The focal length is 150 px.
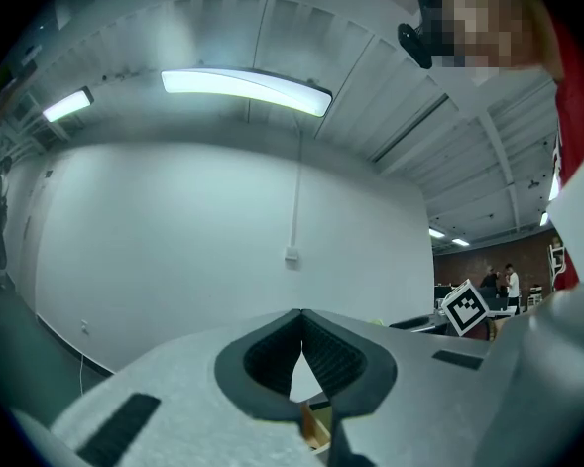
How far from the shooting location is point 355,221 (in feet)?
4.362

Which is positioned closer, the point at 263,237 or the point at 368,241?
the point at 263,237

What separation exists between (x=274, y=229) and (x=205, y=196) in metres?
0.590

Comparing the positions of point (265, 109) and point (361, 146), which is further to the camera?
point (361, 146)

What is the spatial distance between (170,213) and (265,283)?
884mm

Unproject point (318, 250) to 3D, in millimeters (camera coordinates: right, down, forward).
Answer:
(212, 134, 1165)

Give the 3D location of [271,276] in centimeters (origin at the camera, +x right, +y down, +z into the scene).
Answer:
(-14.9, 30.1, 103.0)

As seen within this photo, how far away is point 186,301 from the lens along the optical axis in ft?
2.768

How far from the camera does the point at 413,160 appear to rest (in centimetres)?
147.8

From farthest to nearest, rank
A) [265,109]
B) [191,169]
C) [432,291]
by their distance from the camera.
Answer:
[432,291], [265,109], [191,169]

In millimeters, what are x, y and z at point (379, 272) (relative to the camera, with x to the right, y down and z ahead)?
(823, 367, 1258)

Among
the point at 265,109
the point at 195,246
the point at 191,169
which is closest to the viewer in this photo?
the point at 195,246

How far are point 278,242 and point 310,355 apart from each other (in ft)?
3.350

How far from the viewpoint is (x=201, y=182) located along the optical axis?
42.33 inches

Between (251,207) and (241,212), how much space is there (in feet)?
0.277

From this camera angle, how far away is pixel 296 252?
3.552 ft

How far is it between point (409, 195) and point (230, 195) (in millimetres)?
2215

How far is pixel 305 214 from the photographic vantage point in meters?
1.217

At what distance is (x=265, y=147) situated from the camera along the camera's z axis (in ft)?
4.270

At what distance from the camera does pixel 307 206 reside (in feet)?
4.072

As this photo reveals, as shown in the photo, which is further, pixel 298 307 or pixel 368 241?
pixel 368 241

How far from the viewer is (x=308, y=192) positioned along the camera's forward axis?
128.1 centimetres

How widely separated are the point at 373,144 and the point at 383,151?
17.6 centimetres
